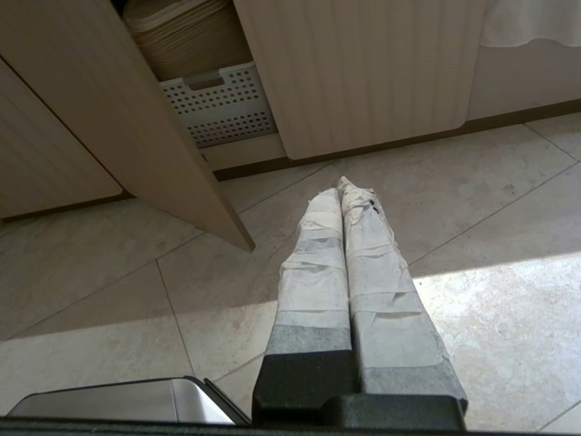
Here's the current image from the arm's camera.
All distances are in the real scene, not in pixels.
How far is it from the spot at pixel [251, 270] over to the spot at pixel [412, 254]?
33.9cm.
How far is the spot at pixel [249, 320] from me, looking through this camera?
78.0cm.
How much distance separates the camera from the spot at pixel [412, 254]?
77.2cm.
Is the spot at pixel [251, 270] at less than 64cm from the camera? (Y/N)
N.
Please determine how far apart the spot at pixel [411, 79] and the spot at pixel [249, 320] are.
57.3cm.
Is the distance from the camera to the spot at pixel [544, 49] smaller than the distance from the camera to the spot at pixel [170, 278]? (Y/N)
Y.
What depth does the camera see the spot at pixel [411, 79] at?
75.4cm.
